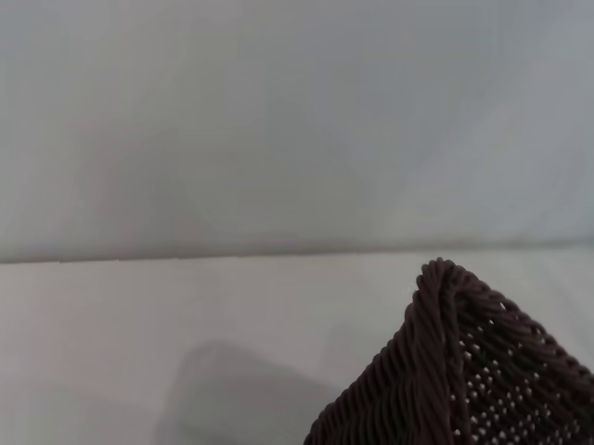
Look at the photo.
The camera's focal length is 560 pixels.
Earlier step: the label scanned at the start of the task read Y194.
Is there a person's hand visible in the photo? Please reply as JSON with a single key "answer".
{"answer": "no"}
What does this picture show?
It shows part of a dark brown woven, basket-like object on a pale surface with a plain grey wall behind.
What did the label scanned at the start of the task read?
The label read Y194.
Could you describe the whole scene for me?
A dark brown woven object, which looks like a basket, pokes up from the lower right corner and has small holes showing through its weave. It is in front of a plain pale surface, with a grey wall filling the upper part of the view. Soft shadows fall across the pale surface, and the rest of the scene is empty.
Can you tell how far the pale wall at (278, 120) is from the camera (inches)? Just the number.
12.6
